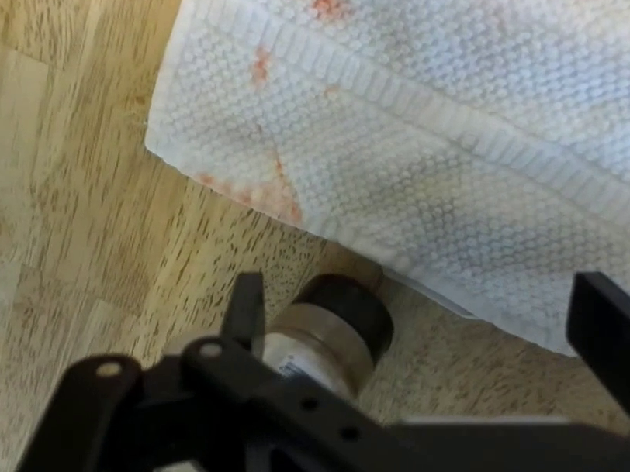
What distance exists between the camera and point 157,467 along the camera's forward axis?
4.56 inches

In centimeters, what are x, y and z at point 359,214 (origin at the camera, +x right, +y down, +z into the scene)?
(1.9, -0.9, 24.5)

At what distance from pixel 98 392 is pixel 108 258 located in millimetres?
188

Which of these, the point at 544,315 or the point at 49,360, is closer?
the point at 544,315

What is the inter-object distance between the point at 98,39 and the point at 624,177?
0.222m

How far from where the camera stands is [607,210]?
227 mm

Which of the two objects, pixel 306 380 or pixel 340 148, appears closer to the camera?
pixel 306 380

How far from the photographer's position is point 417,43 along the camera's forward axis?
216 mm

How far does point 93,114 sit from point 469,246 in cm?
17.5

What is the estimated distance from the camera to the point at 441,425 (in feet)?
0.317

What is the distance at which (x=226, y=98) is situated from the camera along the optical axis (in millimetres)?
237

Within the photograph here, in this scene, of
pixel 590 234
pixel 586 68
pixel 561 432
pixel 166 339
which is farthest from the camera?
pixel 166 339

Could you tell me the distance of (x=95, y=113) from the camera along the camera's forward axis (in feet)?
0.826

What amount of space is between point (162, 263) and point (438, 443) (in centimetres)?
20.5

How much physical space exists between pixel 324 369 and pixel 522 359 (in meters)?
0.102

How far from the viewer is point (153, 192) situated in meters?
0.260

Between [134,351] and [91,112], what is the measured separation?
0.122 m

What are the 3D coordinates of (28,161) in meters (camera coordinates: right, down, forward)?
(-0.134, -0.035, 0.266)

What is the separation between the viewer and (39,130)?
259 millimetres

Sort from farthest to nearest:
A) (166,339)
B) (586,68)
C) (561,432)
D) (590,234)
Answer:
1. (166,339)
2. (590,234)
3. (586,68)
4. (561,432)

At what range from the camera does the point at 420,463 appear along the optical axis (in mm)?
76

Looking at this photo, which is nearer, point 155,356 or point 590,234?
point 590,234

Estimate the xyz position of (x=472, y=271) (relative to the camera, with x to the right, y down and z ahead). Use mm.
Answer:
(68, 15, 245)
